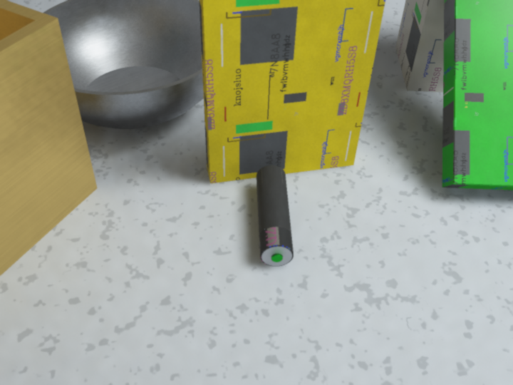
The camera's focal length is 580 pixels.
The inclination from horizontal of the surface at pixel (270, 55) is 90°.
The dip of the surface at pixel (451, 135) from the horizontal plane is 88°.
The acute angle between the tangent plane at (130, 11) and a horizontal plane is 72°.
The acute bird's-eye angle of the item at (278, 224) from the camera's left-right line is 88°.
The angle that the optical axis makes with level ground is 45°.
